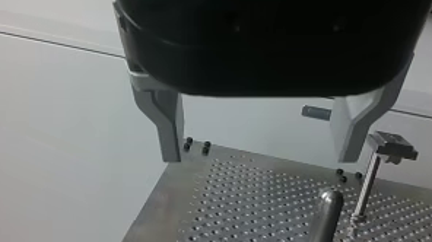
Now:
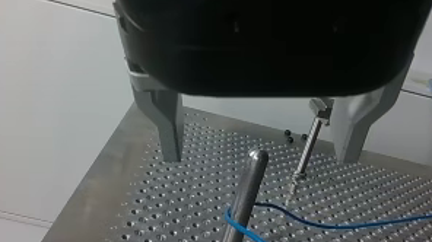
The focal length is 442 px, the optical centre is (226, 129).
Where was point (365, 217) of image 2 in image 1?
out of view
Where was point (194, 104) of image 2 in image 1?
[239, 145]
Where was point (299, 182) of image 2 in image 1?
[359, 226]
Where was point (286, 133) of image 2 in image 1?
[338, 172]
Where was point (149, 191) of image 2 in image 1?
[199, 239]
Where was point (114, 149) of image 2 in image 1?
[161, 194]
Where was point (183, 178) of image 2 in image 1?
[233, 224]
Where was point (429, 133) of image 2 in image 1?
out of view
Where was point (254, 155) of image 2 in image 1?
[326, 197]
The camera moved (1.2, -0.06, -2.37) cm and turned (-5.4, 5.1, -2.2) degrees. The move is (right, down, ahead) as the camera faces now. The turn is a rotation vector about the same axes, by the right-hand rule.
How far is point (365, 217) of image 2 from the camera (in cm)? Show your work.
In image 1: out of view, so can't triangulate
Estimated depth ≈ 53.4 cm
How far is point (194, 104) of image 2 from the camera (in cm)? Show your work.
In image 1: (239, 145)
Lens distortion: small
Corrected for the turn = (239, 145) rotated by (5.4, -5.1, 2.2) degrees = (200, 103)
Parallax in x = 200 − 194 = 6 px, too small to triangulate
Estimated depth ≈ 121.4 cm
